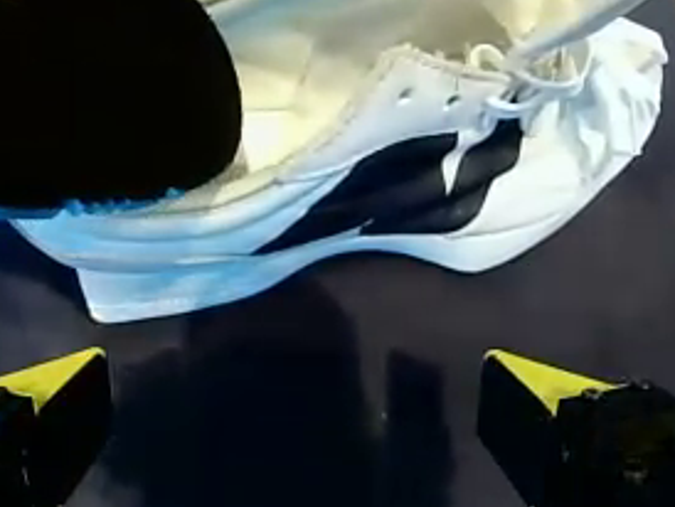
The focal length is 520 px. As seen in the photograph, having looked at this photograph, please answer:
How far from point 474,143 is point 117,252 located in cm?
11.6

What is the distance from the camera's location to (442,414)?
205 millimetres

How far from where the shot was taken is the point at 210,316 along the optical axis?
0.203 m

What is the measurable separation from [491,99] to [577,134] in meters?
0.070

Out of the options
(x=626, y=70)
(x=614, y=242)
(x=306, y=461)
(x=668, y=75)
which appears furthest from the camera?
(x=668, y=75)

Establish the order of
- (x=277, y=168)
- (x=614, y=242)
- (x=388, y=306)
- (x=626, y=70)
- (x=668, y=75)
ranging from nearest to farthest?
(x=277, y=168), (x=626, y=70), (x=388, y=306), (x=614, y=242), (x=668, y=75)

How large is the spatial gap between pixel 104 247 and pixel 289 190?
0.059m

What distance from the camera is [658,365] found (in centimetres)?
22.1

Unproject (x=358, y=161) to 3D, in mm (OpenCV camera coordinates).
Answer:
(6, -25, 140)

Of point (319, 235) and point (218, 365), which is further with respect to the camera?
point (218, 365)

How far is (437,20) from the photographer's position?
6.48 inches

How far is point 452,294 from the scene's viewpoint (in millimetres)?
219

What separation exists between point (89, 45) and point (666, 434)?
0.130 metres

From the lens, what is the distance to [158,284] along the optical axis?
179mm

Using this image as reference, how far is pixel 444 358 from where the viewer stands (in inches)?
8.31

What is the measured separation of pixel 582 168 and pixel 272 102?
4.99 inches

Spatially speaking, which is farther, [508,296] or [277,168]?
[508,296]

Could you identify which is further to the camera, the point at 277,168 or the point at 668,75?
the point at 668,75

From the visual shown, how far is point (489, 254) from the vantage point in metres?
0.210

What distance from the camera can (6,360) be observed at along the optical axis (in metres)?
0.185

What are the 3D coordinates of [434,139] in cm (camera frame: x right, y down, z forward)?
(2.8, -3.3, 14.7)

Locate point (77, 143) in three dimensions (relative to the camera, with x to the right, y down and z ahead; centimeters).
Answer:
(-4.7, -1.8, 8.4)

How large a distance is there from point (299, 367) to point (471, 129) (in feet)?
0.368
